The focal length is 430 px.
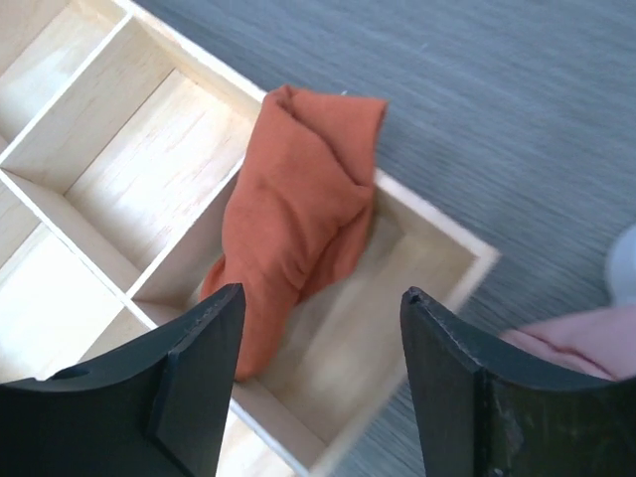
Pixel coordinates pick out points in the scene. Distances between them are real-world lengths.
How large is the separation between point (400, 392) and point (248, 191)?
119mm

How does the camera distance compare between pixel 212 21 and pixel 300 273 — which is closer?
pixel 300 273

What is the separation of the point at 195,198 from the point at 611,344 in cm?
20.5

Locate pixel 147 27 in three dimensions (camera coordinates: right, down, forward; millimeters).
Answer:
(-90, -112, 229)

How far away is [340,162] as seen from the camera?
177mm

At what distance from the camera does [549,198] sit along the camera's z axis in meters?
0.213

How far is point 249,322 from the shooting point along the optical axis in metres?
0.183

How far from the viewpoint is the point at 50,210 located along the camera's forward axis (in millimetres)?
221

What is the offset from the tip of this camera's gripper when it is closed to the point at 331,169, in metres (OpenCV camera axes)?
(0.005, -0.047, 0.022)

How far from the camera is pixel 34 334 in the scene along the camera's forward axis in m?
0.244

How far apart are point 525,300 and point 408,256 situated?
2.33 inches

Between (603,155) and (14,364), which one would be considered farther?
(14,364)

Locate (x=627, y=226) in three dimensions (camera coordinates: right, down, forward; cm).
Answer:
(15.0, -0.6, 20.3)

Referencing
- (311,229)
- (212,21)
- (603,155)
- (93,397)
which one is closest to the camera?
(93,397)

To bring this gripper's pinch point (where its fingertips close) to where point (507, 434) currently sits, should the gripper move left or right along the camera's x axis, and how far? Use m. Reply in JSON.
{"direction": "right", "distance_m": 0.028}

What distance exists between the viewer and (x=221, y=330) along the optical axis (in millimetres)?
121

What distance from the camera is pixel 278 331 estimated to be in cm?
19.6

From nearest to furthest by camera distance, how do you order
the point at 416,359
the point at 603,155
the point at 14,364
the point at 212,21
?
the point at 416,359 → the point at 603,155 → the point at 14,364 → the point at 212,21

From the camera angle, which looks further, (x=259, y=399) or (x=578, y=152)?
(x=578, y=152)

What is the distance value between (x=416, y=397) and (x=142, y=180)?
202 mm

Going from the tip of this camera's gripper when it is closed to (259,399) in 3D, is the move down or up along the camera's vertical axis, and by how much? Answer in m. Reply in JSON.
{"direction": "down", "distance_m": 0.053}

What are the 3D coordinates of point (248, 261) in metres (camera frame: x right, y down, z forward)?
(-0.028, 0.010, 0.178)

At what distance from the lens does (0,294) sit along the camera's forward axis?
10.01 inches

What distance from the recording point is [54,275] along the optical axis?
0.822ft

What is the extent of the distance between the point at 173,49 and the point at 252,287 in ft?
0.470

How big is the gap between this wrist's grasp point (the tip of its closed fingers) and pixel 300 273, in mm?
41

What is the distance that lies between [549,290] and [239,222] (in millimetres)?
149
